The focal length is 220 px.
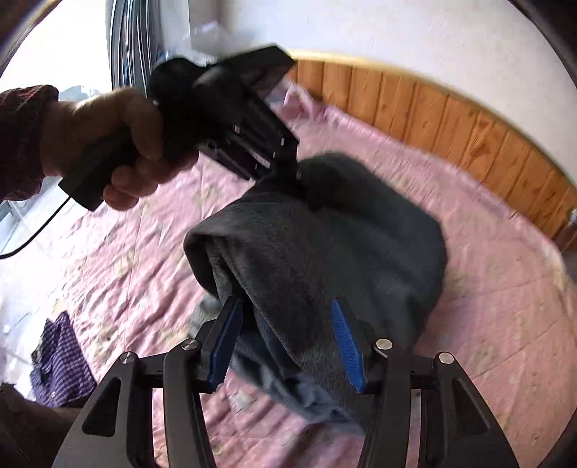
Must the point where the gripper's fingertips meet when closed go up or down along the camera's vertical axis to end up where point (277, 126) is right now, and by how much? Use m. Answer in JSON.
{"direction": "up", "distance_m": 0.114}

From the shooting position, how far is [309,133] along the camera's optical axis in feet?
1.872

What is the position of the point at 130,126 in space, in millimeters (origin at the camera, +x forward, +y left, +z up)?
(95, 93, 72)

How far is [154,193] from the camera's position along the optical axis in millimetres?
393

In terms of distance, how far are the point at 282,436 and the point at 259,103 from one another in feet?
0.907

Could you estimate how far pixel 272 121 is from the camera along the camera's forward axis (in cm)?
12.7

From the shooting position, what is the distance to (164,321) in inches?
9.02

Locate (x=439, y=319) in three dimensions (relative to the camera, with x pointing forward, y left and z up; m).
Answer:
(0.238, -0.212, -0.101)

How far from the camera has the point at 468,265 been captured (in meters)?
0.297

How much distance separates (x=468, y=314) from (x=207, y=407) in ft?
1.206

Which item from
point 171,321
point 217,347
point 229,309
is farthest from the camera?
point 171,321

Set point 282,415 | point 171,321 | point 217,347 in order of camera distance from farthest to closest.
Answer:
point 171,321, point 282,415, point 217,347

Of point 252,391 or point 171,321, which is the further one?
point 171,321

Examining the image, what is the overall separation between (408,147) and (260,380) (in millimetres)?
645

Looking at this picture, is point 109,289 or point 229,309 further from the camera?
point 109,289

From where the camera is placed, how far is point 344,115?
1.833ft

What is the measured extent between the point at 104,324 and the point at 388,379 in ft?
1.060

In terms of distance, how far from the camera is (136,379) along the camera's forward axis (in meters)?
0.054

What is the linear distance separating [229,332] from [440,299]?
0.304m

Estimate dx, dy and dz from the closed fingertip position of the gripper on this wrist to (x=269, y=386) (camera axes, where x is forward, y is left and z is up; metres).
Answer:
(0.054, 0.016, -0.099)

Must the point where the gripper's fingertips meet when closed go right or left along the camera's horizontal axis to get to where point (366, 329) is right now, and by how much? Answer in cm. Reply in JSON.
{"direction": "right", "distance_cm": 3.3}

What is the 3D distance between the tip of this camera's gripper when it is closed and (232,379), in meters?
0.133

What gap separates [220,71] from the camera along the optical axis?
91 millimetres

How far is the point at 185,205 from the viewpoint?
0.369m

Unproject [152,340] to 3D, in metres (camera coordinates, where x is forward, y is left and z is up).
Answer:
(0.211, 0.157, -0.112)

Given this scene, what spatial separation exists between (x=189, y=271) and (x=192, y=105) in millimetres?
223
